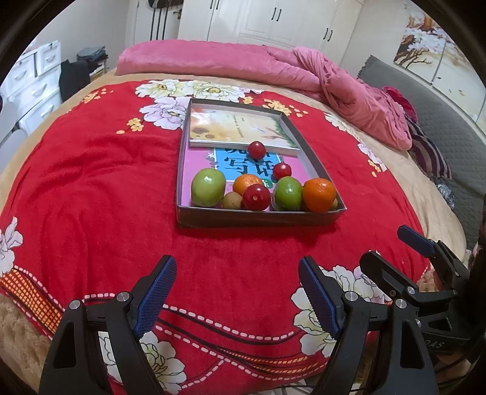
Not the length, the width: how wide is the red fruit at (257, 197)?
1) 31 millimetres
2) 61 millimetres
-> 1
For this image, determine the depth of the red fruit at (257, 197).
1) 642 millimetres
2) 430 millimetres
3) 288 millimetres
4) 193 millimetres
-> 4
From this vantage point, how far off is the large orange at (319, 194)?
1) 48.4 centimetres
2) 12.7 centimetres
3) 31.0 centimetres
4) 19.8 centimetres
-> 4
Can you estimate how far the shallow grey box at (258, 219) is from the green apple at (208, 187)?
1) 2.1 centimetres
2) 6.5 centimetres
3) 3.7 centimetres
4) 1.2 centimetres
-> 2
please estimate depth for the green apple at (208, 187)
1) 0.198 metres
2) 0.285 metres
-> 1
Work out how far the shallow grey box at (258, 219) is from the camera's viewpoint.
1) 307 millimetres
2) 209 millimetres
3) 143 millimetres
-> 2
